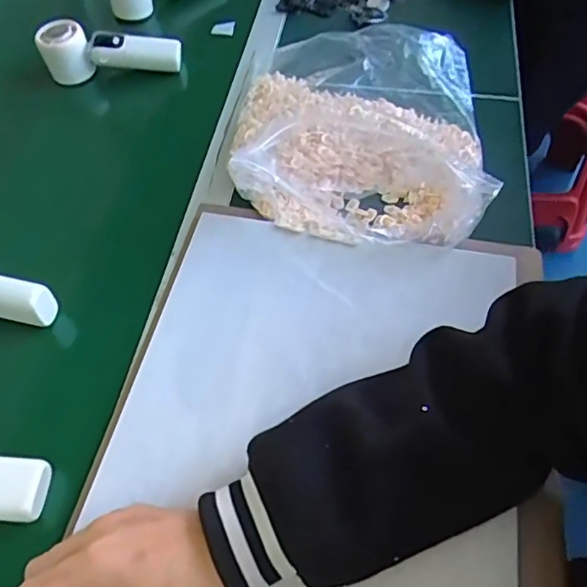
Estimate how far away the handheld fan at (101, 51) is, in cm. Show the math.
Edge pixels: (38, 51), (181, 51)
True span ≈ 17.7 cm
Apparent span = 181 − 38 = 143 px
Focal length ≈ 560 px
Depth = focal length × true span ÷ apparent span = 560 × 17.7 ÷ 143 = 69.3 cm
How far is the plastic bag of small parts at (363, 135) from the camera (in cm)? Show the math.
Edge pixels: (231, 180), (501, 181)
True span ≈ 27.8 cm
Apparent span = √((501 − 231)² + (181 − 180)²) = 270 px
Depth = focal length × true span ÷ apparent span = 560 × 27.8 ÷ 270 = 57.7 cm
